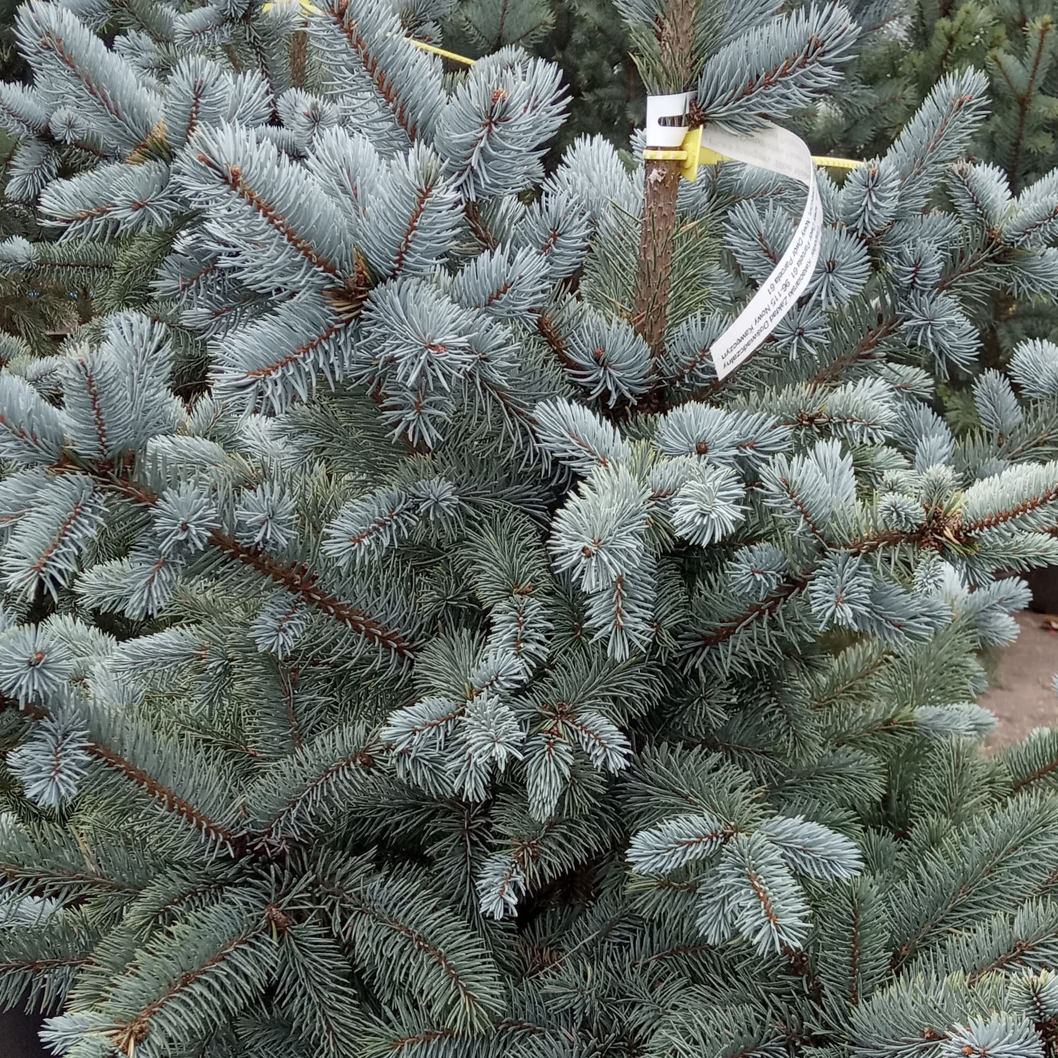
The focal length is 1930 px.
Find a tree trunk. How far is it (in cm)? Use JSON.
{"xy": [667, 172], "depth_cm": 112.5}
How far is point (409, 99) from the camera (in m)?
1.09
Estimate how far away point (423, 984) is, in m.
1.14
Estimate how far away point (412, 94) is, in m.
1.09
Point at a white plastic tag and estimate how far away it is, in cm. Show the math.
Pixel: (792, 259)
Edge pixels: (735, 369), (778, 130)
Apparent size = sqrt((778 - 735)**2 + (369 - 130)**2) = 243 px
Real size ~ 14.1 cm
Distance = focal length * real size / apparent size = 1930 * 14.1 / 243 = 112.0 cm
